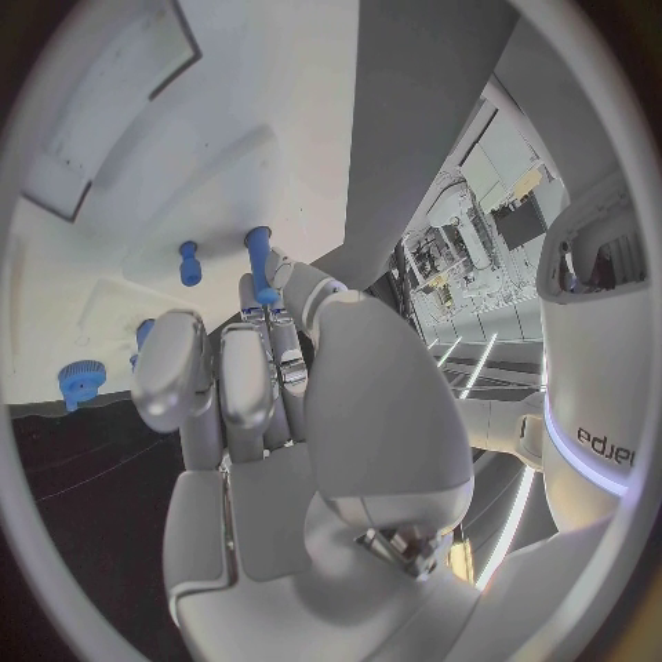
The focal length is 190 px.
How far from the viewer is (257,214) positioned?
11.6cm

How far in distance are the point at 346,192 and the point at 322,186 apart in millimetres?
33

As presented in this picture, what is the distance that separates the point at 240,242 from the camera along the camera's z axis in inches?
4.99

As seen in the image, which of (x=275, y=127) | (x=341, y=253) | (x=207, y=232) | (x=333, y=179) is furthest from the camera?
(x=341, y=253)

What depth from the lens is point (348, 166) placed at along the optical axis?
123 mm

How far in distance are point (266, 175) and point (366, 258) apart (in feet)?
0.96

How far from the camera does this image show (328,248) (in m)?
0.23

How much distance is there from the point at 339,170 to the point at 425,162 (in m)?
0.12

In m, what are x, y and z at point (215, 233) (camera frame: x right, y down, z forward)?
(-0.072, -0.051, 0.105)

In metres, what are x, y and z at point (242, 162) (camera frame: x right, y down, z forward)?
(-0.044, -0.072, 0.078)

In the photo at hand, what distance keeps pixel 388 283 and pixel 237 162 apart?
2.339 feet

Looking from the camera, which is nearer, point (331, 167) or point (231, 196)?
point (231, 196)

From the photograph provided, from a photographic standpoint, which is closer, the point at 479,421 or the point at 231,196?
the point at 231,196

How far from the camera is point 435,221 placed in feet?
7.35

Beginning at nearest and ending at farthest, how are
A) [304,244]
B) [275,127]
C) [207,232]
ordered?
[275,127], [207,232], [304,244]

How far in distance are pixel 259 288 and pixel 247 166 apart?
0.204 ft

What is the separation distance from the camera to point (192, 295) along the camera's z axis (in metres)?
0.14

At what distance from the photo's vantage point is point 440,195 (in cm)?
199.0

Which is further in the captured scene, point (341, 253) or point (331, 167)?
point (341, 253)

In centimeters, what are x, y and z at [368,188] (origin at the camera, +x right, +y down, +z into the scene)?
(4.4, -11.3, 16.2)

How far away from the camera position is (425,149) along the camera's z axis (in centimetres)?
13.8

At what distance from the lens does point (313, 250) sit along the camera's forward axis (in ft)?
0.70

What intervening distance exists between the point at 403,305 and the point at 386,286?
0.11 metres
